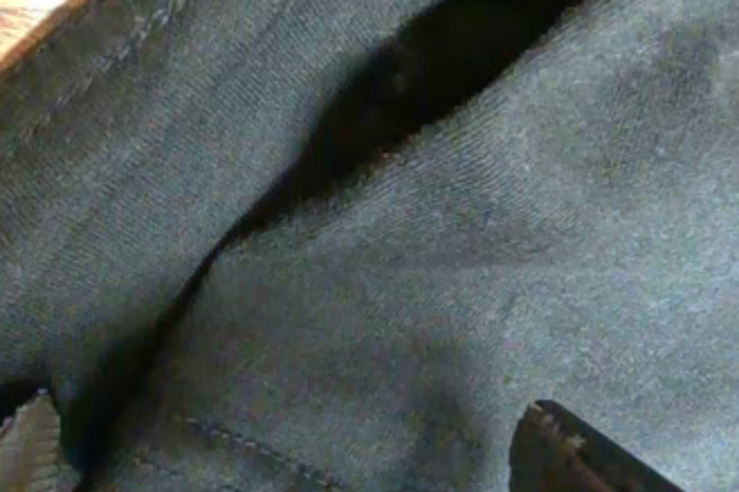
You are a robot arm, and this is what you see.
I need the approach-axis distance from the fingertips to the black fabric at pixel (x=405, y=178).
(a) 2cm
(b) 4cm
a

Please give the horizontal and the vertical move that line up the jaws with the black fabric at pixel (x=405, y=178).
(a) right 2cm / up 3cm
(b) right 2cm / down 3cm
a

